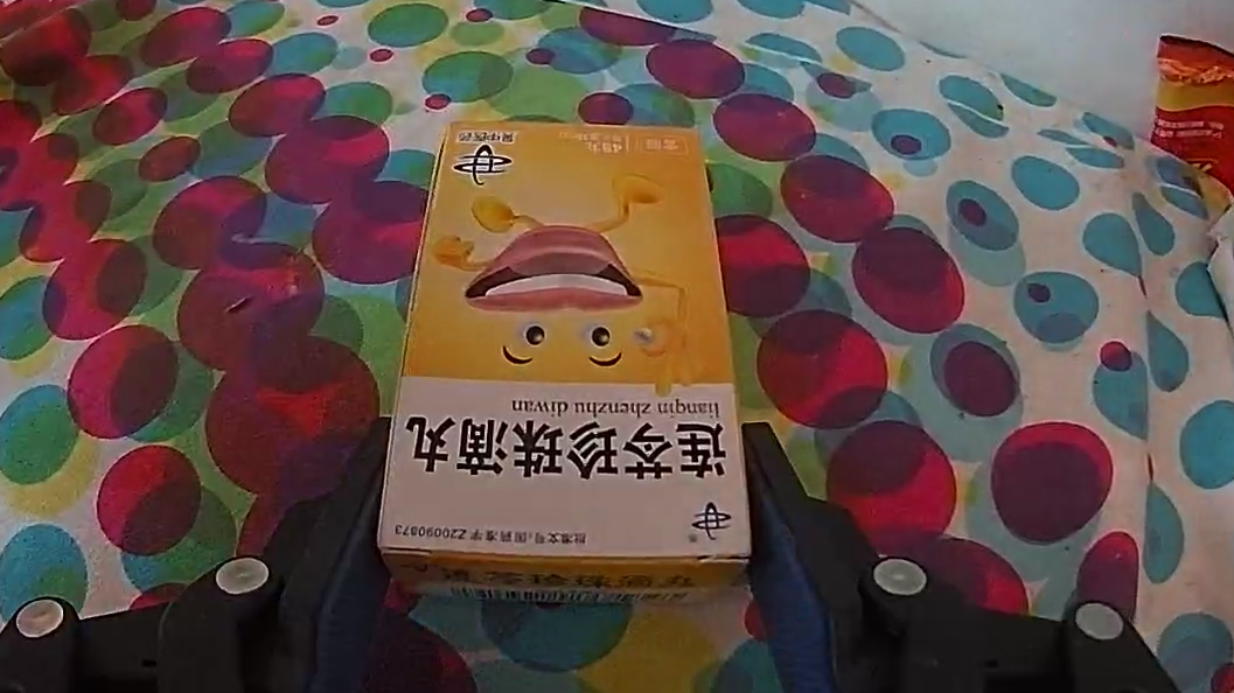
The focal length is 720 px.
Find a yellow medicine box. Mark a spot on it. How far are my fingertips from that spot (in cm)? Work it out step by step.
Where the fingertips would meet: at (574, 453), depth ≈ 12.9 cm
Yellow medicine box: at (571, 338), depth ≈ 10.8 cm
Forward = object depth - fingertip depth = 10.8 - 12.9 = -2.1 cm
Right of the fingertips ≈ -0.1 cm
Down from the fingertips ≈ -2.4 cm
Total distance = √(forward² + right² + down²) = √((-2.1)² + (-0.1)² + (-2.4)²) = 3.2 cm
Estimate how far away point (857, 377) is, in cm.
13.8
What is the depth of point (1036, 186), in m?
0.177
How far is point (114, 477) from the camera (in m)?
0.117
